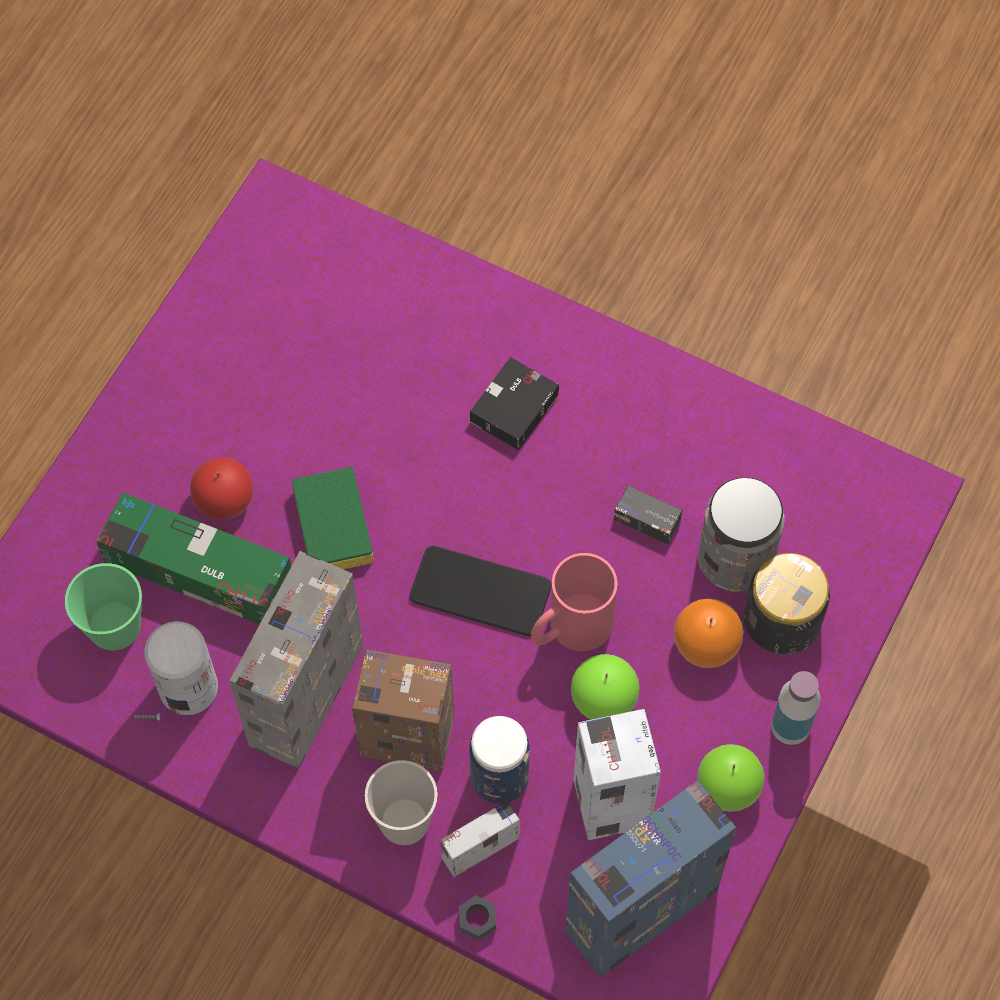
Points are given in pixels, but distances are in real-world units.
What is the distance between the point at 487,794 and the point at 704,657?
0.283 meters

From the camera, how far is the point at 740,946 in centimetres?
312.5

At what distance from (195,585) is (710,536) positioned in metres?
0.577

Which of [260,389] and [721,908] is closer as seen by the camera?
[721,908]

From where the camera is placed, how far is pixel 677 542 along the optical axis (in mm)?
2688

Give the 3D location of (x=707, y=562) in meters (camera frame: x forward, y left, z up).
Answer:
(2.630, -0.234, -0.070)

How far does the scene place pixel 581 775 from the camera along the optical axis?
2.470 meters

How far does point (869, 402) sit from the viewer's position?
3.471m

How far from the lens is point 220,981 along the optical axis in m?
3.107

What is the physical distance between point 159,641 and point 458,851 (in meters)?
0.392

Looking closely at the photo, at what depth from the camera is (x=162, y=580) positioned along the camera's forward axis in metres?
2.649

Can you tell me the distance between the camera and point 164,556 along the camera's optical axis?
261.5 centimetres

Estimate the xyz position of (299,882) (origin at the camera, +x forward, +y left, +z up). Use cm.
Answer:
(316.4, 27.2, -51.8)

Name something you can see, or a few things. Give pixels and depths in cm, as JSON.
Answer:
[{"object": "phone", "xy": [480, 590], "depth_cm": 265.5}, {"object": "jar", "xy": [786, 603], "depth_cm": 255.3}]

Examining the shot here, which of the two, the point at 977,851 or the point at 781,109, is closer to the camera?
the point at 977,851

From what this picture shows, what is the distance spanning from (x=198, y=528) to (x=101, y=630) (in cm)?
16.0

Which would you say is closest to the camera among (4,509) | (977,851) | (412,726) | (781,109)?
(412,726)

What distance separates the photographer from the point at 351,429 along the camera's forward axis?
2751 mm
